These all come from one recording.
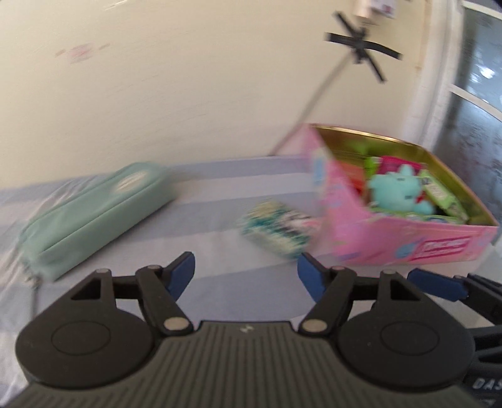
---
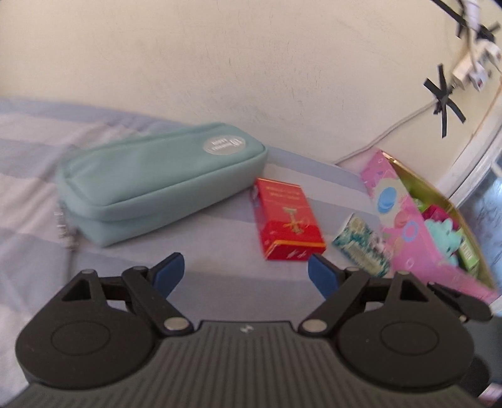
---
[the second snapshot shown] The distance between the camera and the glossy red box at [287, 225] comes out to 7.8 in.
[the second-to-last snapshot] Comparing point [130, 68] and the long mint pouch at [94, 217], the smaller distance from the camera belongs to the long mint pouch at [94, 217].
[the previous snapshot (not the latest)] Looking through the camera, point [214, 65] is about 12.8 in away.
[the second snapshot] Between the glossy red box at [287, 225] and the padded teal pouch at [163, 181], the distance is 4.3 in.
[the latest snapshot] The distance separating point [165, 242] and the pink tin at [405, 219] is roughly 11.7 in.
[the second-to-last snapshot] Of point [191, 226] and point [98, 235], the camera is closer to point [98, 235].
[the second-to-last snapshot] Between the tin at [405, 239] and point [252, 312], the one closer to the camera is point [252, 312].
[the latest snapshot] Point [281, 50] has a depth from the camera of 10.7 in.
